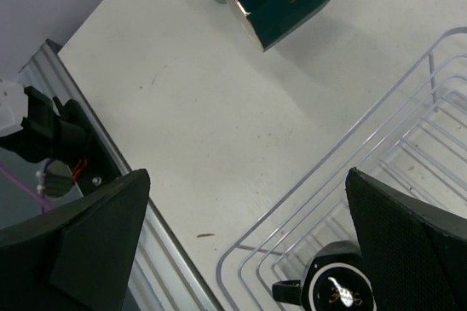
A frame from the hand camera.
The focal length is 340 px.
Prompt: Is the horizontal gap from the black handled mug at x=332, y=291 to the left edge bigger than half the image width?
[A] no
[B] yes
Response: B

Prompt: If this image were rotated 180 degrees, which side of the black handled mug would the gripper be on, left or right?
[A] left
[B] right
Response: B

